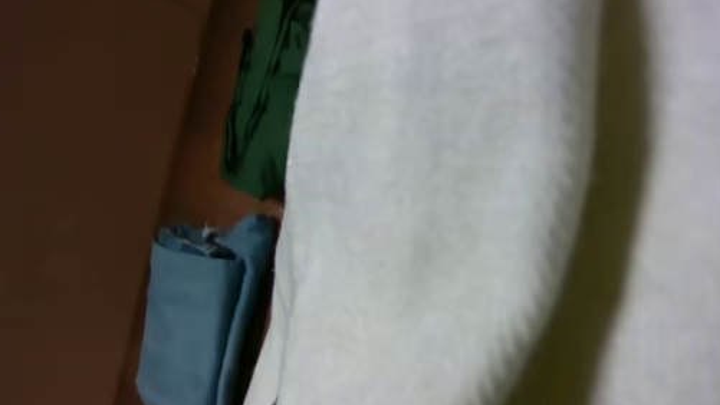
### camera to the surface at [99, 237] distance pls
Approx. 25.2 inches

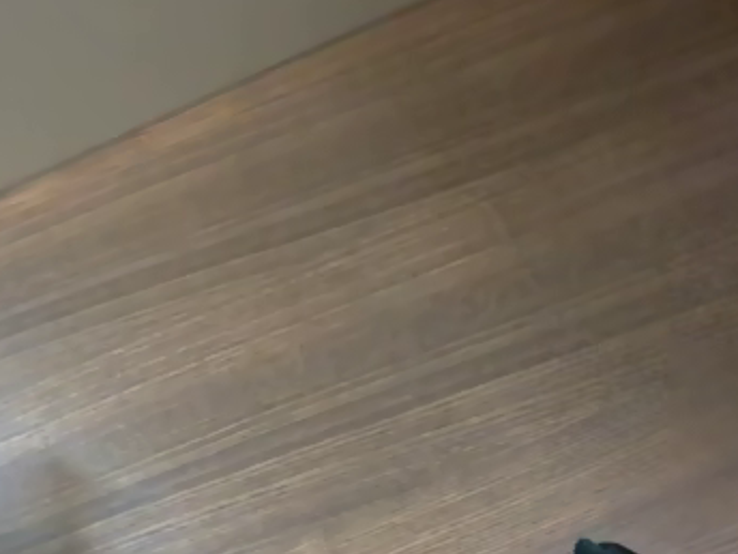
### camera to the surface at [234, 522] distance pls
Approx. 14.8 inches

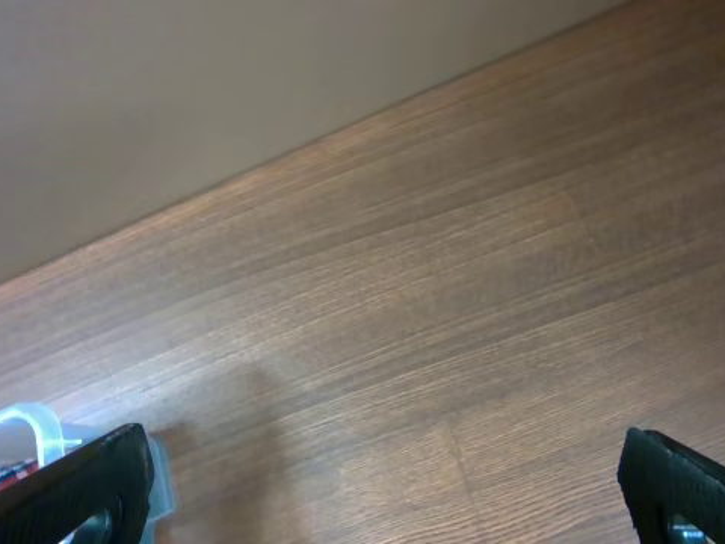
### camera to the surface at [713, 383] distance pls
Approx. 13.4 inches

